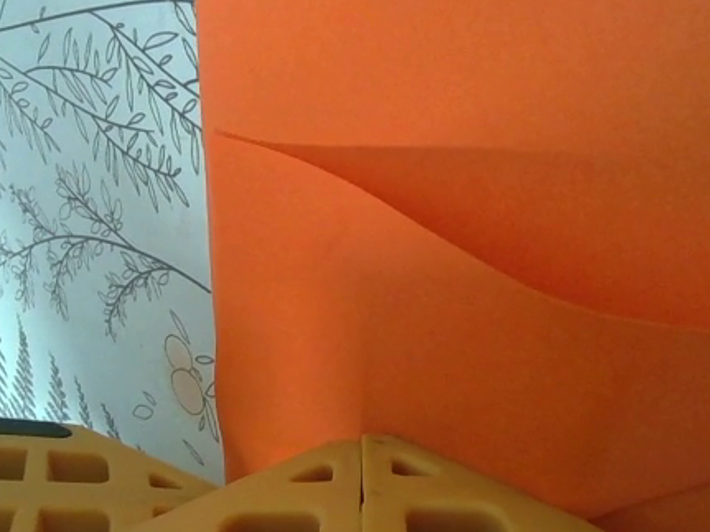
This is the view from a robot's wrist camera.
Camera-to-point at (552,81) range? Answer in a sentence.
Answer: From where the picture was taken, the point at (552,81) is about 61 mm away.
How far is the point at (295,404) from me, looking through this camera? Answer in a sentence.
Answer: The distance between the lens and the point at (295,404) is 102 mm.
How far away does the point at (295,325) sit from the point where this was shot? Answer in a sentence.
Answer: The photo places the point at (295,325) at a depth of 97 mm.
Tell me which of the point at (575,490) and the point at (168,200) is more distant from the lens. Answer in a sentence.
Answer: In this photo, of the point at (575,490) and the point at (168,200), the more distant one is the point at (168,200).
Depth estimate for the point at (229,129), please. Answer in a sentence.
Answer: From the lens, the point at (229,129) is about 95 mm away.
